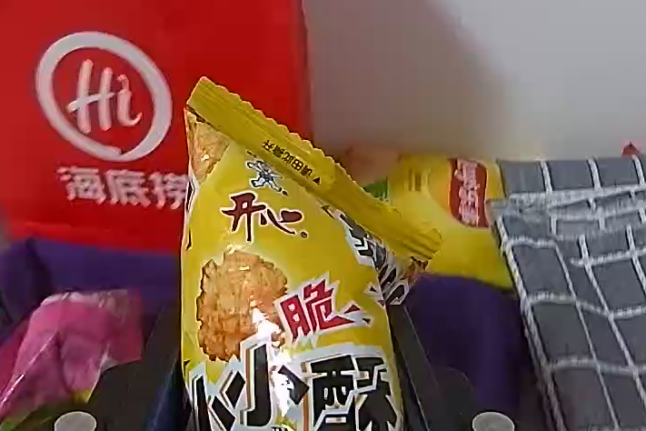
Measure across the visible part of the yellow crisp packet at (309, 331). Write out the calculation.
Actual span ≈ 3.6 cm
Opposite edges: (181, 323), (390, 337)
Span in pixels = √((390 - 181)² + (337 - 323)²) = 209 px
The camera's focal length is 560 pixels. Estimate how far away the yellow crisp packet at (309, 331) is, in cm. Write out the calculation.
Depth = focal length · actual span / span in pixels = 560 · 3.6 / 209 = 9.6 cm
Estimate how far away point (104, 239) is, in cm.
38.0
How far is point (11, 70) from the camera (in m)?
0.300
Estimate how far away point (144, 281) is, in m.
0.375
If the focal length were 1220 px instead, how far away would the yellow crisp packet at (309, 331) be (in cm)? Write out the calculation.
Depth = focal length · actual span / span in pixels = 1220 · 3.6 / 209 = 21.0 cm
